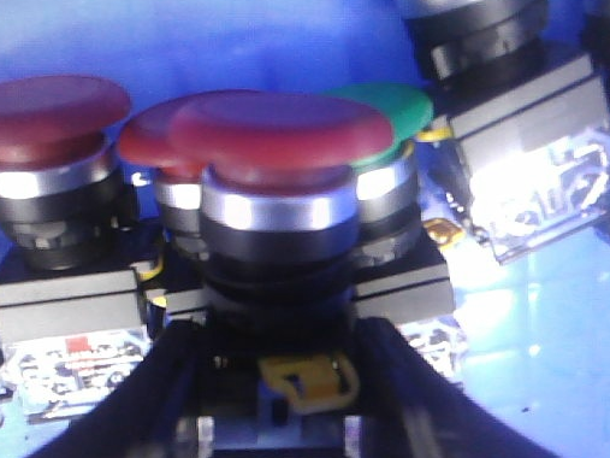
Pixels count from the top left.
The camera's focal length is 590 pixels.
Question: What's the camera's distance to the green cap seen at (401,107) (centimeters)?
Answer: 12.6

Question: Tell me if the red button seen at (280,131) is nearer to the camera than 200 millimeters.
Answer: Yep.

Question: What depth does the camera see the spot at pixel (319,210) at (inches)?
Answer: 3.7

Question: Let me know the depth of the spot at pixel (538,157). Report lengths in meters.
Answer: 0.135

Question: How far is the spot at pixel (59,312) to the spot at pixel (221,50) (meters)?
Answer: 0.073

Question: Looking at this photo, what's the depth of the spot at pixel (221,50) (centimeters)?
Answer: 14.3

